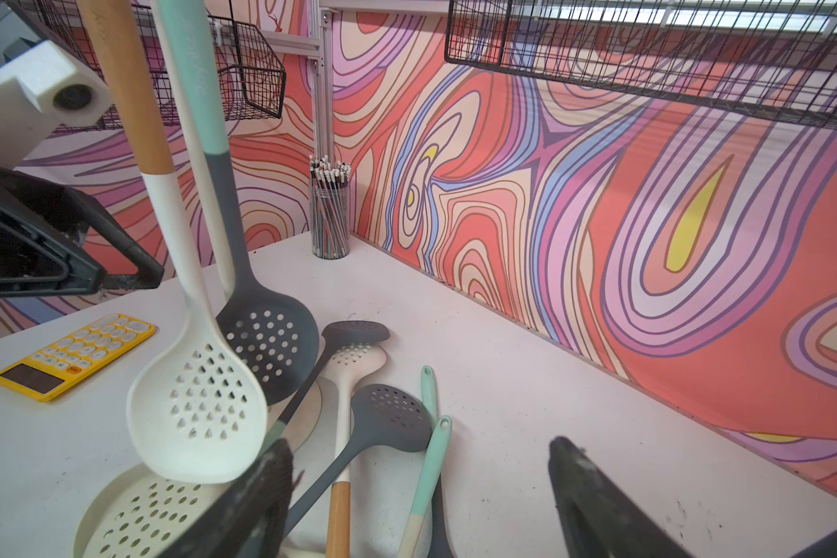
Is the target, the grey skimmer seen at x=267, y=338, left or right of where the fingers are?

left

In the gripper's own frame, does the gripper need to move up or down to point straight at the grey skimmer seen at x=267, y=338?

down

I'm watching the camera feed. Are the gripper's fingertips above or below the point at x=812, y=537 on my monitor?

above

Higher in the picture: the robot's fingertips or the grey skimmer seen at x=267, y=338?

the grey skimmer seen at x=267, y=338

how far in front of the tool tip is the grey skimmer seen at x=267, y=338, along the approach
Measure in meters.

0.188 m

